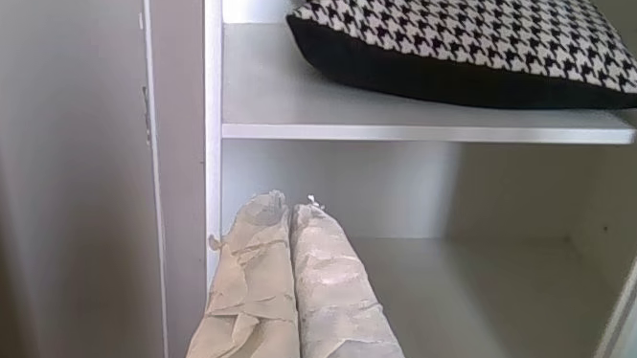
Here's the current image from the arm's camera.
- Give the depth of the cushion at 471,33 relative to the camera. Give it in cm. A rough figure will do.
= 76
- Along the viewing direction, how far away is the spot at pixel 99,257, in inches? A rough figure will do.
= 25
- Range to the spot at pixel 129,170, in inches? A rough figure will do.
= 23
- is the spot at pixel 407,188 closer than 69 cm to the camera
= no
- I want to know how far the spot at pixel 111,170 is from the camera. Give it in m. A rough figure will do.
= 0.58
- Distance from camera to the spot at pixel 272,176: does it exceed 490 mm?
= yes
